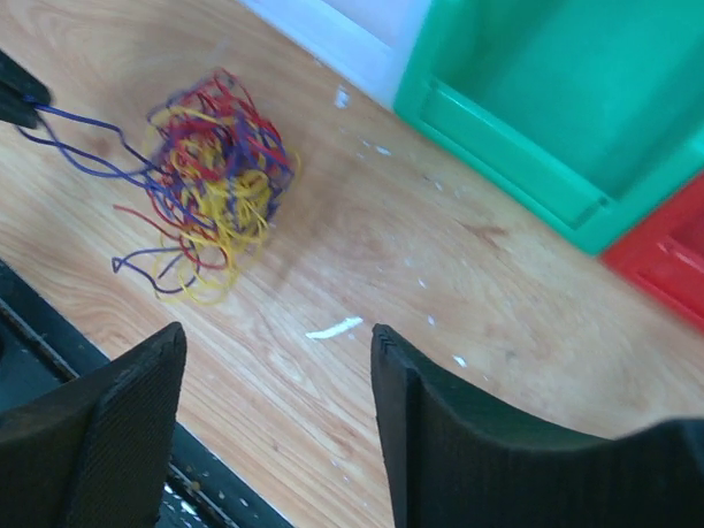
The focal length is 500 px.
Prompt: What depth does the camera see the red plastic bin located at x=664, y=254 at?
Response: 201 millimetres

Prompt: Does the green plastic bin located at x=586, y=96 lie on the left-hand or right-hand side of the gripper?
Response: right

Prompt: How far past the fingertips, in the pointing direction, is the green plastic bin located at x=586, y=96?
Response: 151 millimetres

Prompt: In which direction and by how much should the end effector translate sideways to align with the red plastic bin located at x=664, y=254?
Response: right 155 millimetres

